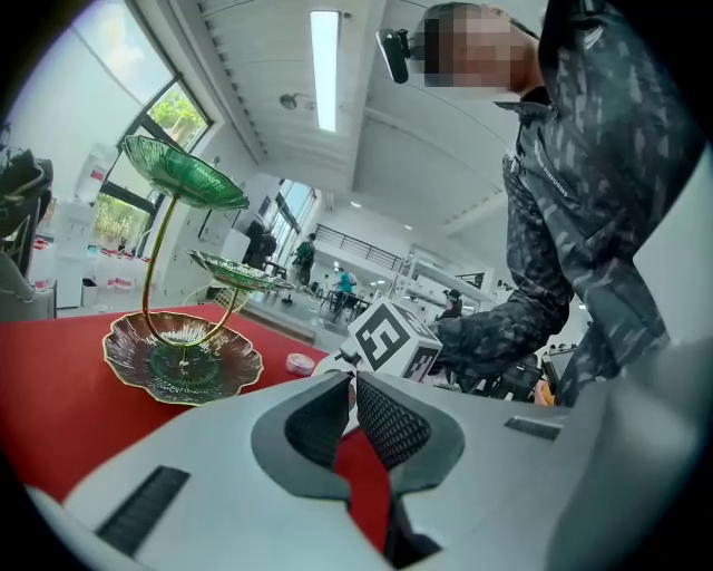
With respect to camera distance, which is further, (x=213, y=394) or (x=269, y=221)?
(x=269, y=221)

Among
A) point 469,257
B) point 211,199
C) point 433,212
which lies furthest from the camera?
point 469,257

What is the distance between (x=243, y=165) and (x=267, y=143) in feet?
1.968

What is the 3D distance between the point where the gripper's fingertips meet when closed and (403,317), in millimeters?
67

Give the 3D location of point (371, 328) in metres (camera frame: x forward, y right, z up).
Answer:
(0.178, 0.017, -0.045)

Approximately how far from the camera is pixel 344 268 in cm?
432.5

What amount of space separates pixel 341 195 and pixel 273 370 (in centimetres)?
321.4

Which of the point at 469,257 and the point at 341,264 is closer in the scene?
the point at 469,257

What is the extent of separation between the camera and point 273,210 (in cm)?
378.4

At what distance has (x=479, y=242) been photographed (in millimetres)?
2991

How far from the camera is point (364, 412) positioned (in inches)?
3.26

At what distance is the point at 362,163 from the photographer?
2296mm

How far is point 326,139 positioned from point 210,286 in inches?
114.41

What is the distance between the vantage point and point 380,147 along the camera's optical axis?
1.890 meters

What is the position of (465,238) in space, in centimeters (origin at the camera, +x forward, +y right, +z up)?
(308.6, 227.6, 101.4)

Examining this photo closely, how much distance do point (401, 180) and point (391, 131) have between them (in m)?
0.876

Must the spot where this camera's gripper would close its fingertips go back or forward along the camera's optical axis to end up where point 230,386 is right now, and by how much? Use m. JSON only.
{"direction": "forward", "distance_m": 0.073}

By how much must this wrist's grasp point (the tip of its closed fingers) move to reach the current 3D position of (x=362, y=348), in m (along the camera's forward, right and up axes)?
(0.067, 0.000, -0.014)

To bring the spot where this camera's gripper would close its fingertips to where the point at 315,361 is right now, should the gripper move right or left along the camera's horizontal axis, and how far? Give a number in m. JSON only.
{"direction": "left", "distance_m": 0.126}

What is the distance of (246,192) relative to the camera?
274.5 cm

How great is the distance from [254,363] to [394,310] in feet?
0.844

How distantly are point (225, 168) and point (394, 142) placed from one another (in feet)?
8.657

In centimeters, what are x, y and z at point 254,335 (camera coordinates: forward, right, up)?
(46.2, -30.9, -14.8)

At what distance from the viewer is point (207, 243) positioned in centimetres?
194.9

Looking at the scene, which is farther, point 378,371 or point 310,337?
point 310,337

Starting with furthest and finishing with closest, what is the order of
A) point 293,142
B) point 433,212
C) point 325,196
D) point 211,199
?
point 325,196, point 433,212, point 293,142, point 211,199

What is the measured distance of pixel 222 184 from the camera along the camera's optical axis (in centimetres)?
12.7
